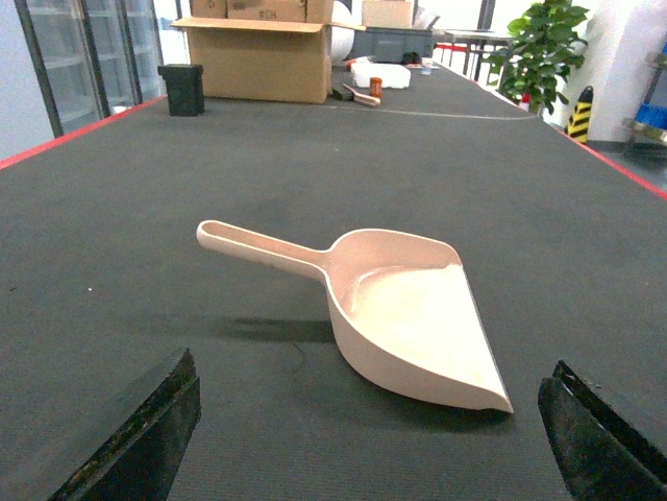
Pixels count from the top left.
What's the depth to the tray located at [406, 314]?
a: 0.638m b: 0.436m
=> b
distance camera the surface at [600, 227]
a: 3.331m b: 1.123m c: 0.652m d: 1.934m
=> c
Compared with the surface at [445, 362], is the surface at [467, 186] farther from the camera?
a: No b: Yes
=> b
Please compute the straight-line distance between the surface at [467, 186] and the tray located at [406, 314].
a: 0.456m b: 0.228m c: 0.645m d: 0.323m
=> a
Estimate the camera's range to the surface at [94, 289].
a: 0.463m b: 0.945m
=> a
